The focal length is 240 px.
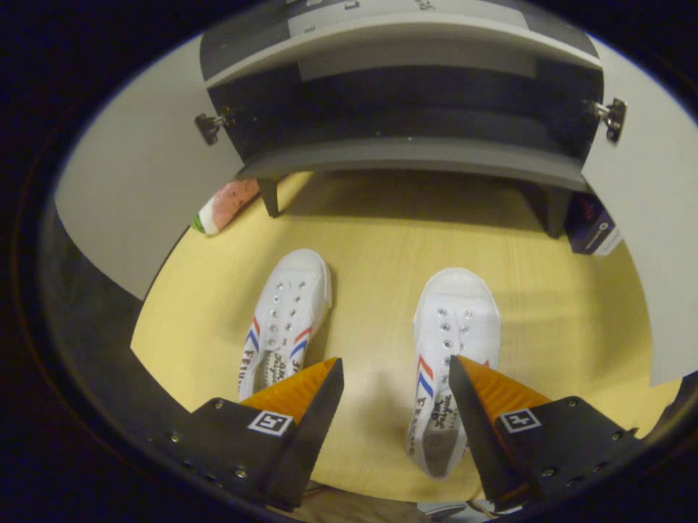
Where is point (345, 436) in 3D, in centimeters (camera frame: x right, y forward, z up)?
(-1.5, 17.4, -19.8)

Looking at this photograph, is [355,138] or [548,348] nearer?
[548,348]

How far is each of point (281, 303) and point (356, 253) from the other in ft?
0.41

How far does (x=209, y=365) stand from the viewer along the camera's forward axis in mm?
257

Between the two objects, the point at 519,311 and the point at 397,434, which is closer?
the point at 397,434

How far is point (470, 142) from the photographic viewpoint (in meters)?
0.21

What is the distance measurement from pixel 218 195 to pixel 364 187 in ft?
0.88

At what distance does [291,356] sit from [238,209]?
1.215ft

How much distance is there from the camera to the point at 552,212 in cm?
21.1

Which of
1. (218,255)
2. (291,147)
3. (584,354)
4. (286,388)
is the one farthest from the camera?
(218,255)

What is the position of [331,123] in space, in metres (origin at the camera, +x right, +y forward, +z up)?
(-0.041, 0.319, 0.251)

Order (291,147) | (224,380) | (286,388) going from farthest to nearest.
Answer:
1. (291,147)
2. (224,380)
3. (286,388)

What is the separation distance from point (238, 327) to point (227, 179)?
0.751 ft

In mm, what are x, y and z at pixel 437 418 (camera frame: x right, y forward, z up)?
(63, 137, -143)

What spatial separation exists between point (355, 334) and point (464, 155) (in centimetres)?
24.4

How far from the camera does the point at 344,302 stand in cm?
26.7

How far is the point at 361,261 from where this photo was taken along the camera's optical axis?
0.30 meters

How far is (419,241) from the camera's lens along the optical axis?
0.29 metres

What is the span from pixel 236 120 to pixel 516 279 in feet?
1.48

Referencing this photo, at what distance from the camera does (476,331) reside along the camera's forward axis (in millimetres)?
171

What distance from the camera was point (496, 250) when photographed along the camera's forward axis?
25.3cm

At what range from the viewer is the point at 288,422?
69 mm

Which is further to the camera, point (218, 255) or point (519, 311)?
point (218, 255)
